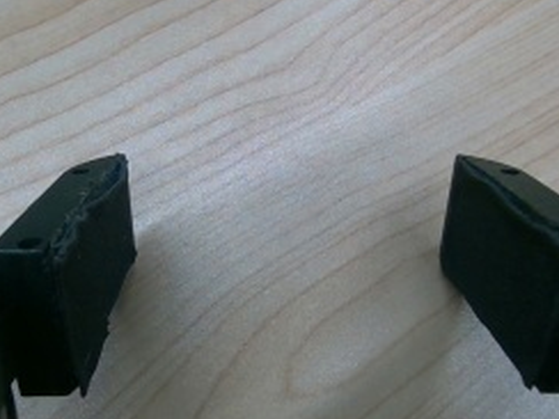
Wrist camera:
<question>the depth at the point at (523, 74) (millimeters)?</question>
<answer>Approx. 131 millimeters</answer>
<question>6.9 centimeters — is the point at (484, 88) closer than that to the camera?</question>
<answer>Nope</answer>
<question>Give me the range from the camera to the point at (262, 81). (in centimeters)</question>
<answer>Approx. 12.6 centimeters</answer>
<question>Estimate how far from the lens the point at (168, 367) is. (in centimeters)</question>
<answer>Approx. 9.6 centimeters</answer>
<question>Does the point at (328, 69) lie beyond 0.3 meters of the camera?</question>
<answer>Nope</answer>
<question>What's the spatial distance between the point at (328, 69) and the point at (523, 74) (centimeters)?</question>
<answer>Approx. 5.1 centimeters</answer>
